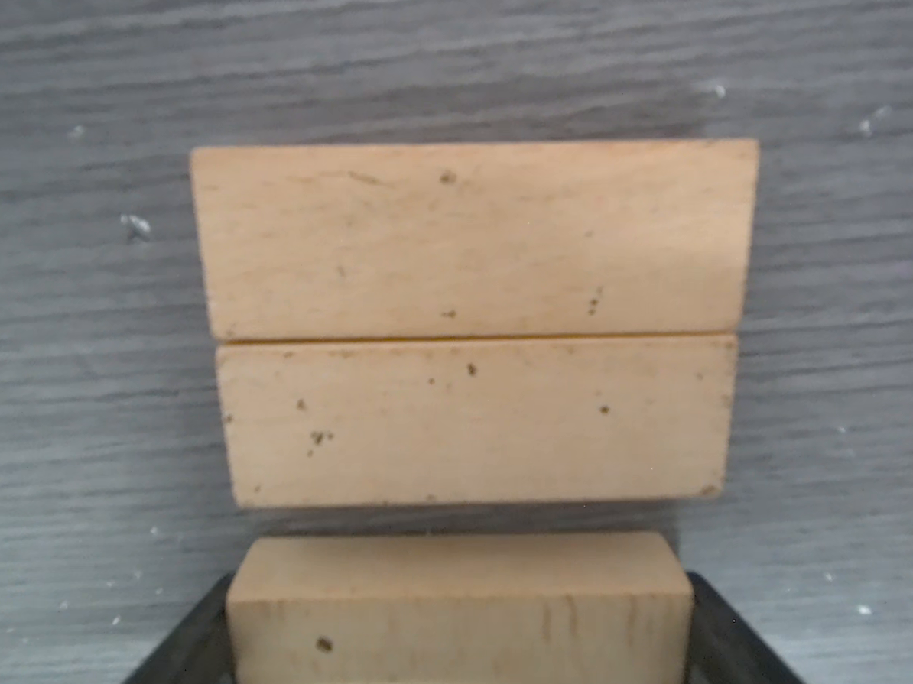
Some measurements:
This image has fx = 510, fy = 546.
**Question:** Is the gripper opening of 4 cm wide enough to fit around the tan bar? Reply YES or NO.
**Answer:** YES

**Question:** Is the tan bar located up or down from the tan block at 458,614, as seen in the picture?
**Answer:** up

